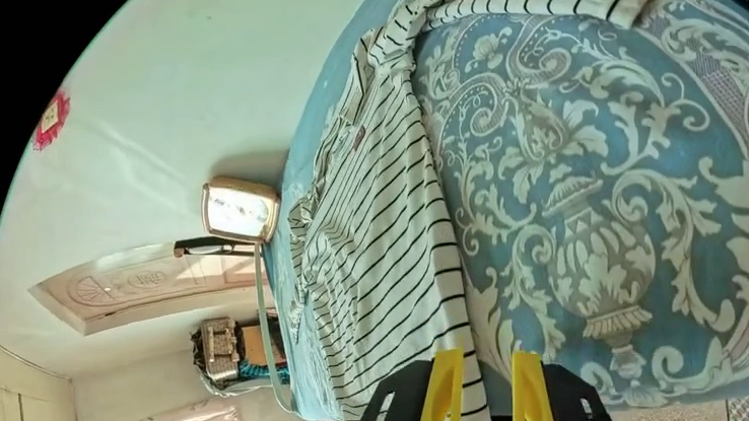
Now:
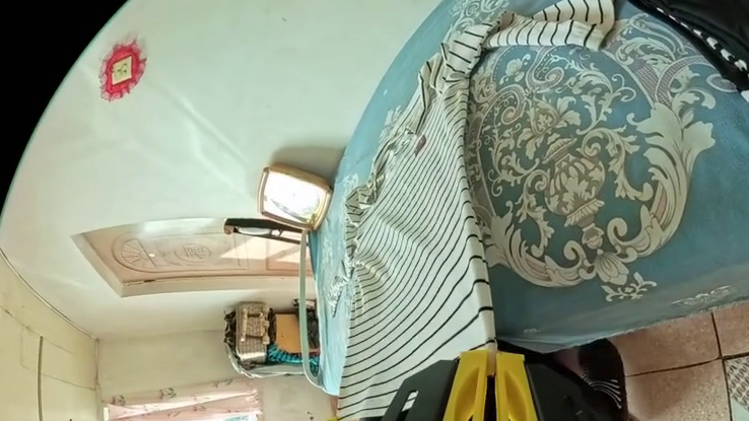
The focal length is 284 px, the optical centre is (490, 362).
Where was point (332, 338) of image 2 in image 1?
[299, 365]
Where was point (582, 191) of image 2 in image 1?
[614, 285]
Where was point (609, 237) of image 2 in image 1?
[653, 370]
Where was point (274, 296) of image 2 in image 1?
[237, 309]
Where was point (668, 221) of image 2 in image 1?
[747, 363]
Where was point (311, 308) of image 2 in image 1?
[272, 317]
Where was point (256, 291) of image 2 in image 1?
[218, 307]
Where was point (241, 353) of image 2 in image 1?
[212, 374]
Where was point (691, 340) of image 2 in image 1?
hidden
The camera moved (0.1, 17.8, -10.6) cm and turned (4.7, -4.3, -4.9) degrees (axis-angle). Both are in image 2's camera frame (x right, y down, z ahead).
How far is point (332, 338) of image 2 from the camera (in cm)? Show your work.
Same point in image 1: (299, 365)
Lens distortion: too large to triangulate
Depth by eye ~ 139.4 cm
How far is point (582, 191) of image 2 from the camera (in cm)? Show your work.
Same point in image 1: (614, 285)
Lens distortion: too large to triangulate
Depth by eye ~ 30.4 cm
